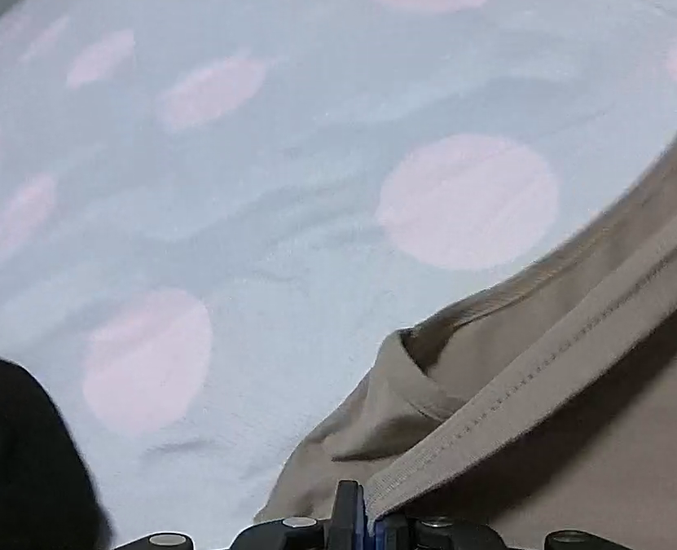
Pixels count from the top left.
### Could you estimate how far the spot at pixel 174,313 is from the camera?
23.5 cm

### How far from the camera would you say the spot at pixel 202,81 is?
33.1 cm

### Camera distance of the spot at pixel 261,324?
21.4 cm

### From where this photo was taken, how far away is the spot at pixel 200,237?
25.3 cm

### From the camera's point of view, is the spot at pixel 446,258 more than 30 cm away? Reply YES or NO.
NO

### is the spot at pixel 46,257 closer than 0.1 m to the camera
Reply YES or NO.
NO

